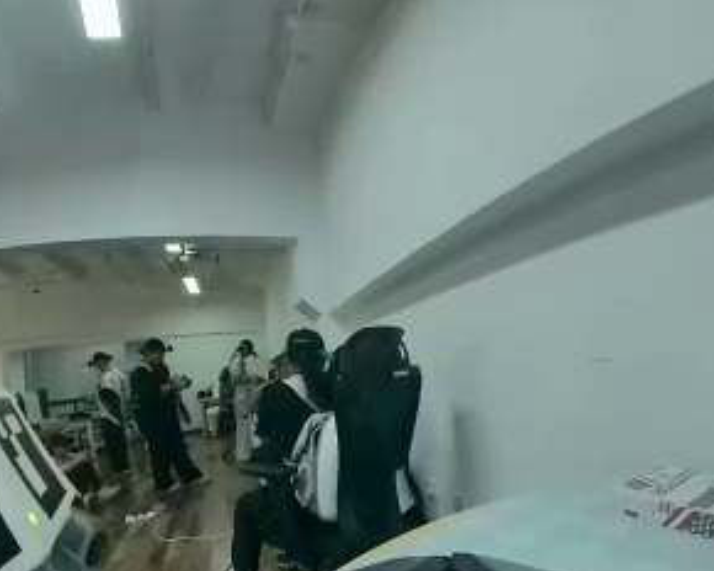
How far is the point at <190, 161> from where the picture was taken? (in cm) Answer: The point at <190, 161> sits about 299.6 cm away.
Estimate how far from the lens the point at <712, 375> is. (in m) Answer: Roughly 0.523 m.
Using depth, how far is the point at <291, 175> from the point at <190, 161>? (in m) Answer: I'd say 0.796 m.
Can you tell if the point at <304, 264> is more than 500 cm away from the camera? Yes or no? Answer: no
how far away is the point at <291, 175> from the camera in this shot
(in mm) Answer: About 3180 mm.
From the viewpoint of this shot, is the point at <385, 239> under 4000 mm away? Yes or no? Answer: yes
